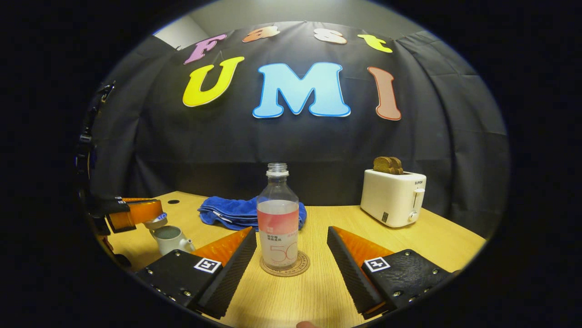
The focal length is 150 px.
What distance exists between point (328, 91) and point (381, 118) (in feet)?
0.796

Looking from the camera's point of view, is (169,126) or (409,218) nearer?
(409,218)

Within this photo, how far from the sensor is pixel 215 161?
1.830 ft

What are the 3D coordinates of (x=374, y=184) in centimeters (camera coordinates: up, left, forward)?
(-5.6, -24.9, 38.3)

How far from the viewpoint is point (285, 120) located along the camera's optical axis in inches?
20.14

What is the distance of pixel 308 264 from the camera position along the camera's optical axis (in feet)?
0.637

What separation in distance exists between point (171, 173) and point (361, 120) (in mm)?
941

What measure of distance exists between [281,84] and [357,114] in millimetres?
329

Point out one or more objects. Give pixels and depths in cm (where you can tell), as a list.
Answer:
- white toaster (393, 198): 29.1 cm
- desk (318, 296)
- open teapot (170, 238)
- blue towel (236, 212)
- coaster (285, 268): 17.8 cm
- water bottle (278, 217)

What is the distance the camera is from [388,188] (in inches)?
12.30

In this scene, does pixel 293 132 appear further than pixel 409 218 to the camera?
Yes

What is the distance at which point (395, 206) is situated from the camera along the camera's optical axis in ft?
0.926

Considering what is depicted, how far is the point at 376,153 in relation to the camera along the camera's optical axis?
48.3 centimetres

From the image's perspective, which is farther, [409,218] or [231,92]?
[231,92]

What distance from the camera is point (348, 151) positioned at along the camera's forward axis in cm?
49.2

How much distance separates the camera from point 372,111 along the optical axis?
0.477 metres

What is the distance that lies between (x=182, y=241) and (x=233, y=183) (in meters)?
0.403

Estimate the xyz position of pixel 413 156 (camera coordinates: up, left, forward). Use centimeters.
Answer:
(5.6, -52.7, 46.6)
